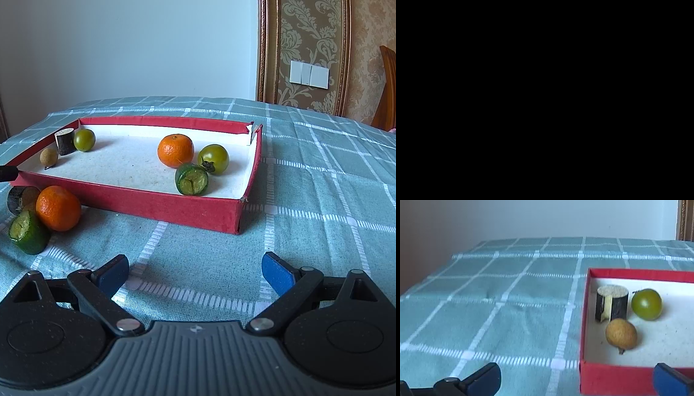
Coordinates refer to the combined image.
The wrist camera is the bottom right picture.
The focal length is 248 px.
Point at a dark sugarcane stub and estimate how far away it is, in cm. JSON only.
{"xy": [612, 303], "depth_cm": 24.3}
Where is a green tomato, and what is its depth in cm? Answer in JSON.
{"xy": [646, 304], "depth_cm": 24.9}
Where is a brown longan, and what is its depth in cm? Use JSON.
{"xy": [621, 334], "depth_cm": 21.3}
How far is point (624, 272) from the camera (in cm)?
31.7
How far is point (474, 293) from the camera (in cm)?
33.3
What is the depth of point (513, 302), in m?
0.309
